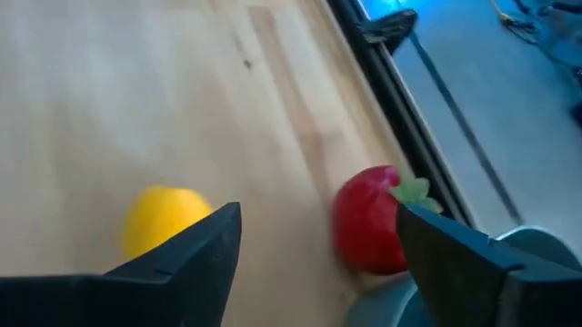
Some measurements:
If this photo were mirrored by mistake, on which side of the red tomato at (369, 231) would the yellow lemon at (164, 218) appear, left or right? Right
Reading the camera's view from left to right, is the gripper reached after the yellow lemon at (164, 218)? Yes
